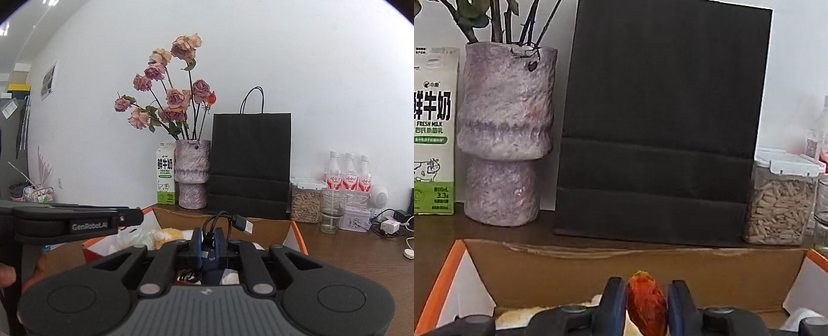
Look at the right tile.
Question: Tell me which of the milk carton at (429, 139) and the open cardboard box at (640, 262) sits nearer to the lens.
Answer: the open cardboard box

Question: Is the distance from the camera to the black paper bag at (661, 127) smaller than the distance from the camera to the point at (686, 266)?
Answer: nope

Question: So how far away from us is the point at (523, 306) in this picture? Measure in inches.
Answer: 15 in

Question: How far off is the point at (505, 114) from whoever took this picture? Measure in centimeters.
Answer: 54 cm

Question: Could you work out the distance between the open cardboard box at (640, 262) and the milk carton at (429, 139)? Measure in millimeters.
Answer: 356 mm

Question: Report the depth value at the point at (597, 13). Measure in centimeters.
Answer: 54 cm

